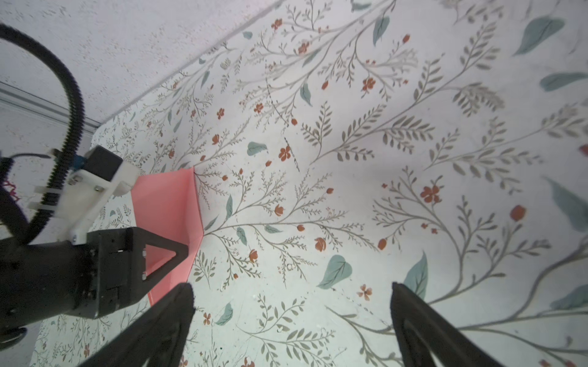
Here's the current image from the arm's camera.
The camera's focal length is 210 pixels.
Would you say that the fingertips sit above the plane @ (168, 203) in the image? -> no
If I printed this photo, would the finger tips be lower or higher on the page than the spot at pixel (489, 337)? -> higher
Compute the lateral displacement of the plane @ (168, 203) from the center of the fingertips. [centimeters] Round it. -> left 16cm
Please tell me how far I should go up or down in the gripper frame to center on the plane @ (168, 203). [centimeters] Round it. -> down 6cm
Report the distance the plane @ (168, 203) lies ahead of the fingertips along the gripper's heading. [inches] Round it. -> 7in
